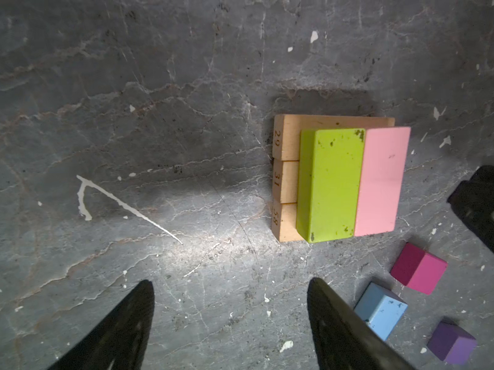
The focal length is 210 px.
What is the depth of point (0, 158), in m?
0.106
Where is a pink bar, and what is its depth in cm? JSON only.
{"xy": [382, 181], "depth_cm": 12.3}
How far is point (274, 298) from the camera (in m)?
0.161
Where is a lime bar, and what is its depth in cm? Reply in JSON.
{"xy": [330, 184], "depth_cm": 11.6}
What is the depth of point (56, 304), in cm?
12.9
